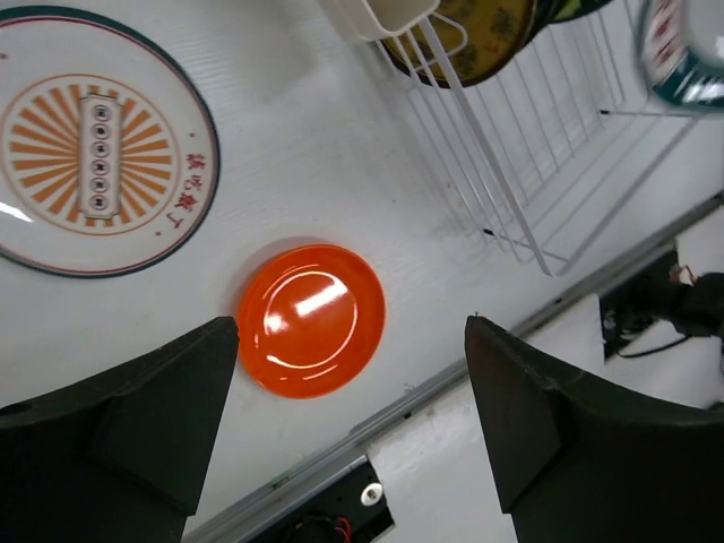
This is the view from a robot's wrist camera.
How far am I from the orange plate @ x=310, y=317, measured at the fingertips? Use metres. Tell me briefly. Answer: The orange plate @ x=310, y=317 lies roughly 0.279 m from the fingertips.
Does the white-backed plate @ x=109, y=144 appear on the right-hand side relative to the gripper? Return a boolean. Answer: False
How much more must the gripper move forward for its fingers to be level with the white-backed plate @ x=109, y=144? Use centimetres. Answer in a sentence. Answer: In the gripper's forward direction, the gap from the tips to the white-backed plate @ x=109, y=144 measures 19.3 cm.
